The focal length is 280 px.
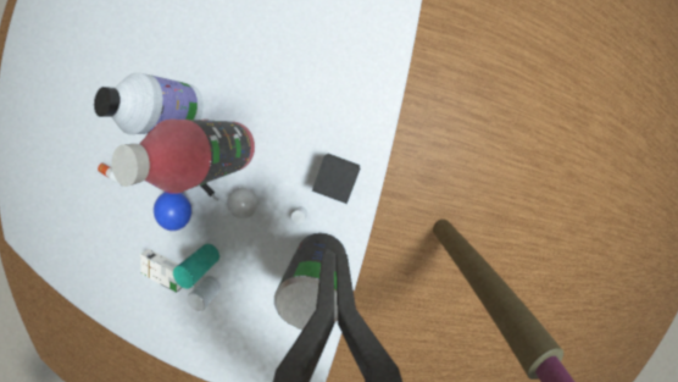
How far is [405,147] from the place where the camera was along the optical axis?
1.150m

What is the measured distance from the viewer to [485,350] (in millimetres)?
1362

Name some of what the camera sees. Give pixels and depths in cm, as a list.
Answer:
- plug [210,192]: 34.6 cm
- can [305,278]: 24.1 cm
- cap [299,215]: 33.3 cm
- ball [242,203]: 31.6 cm
- cylinder [195,266]: 31.3 cm
- block [337,178]: 29.9 cm

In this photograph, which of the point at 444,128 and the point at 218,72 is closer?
the point at 218,72

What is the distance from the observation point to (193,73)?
32.3 centimetres

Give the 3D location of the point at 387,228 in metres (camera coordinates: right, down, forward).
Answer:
(0.216, 0.170, 1.231)

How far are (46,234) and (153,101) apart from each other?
24.17 inches

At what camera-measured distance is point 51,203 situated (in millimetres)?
395

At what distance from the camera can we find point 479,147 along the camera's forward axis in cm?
112.5

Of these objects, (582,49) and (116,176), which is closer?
(116,176)

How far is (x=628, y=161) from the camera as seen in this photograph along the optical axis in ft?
3.453

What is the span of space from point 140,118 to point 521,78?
4.621 feet

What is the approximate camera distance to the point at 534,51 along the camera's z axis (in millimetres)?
1001

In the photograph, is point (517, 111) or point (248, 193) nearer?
point (248, 193)

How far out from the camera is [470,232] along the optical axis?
121.0 centimetres

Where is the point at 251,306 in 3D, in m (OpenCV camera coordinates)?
(-0.135, 0.180, 0.392)

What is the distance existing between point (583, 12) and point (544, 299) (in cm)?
170.3

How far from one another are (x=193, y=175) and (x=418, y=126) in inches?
41.70
